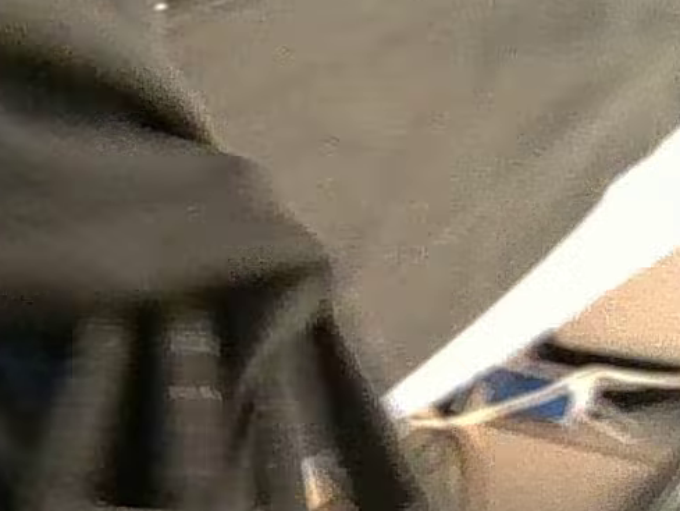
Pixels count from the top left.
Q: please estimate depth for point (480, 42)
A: I'd say 0.329 m.
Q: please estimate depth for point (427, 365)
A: I'd say 0.332 m.
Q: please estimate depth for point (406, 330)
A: I'd say 0.317 m.
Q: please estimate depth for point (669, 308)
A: I'd say 1.400 m.
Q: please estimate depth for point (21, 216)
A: I'd say 0.125 m.
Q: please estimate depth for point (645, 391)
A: I'd say 1.412 m.
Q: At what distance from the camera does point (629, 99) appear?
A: It's roughly 0.421 m from the lens.
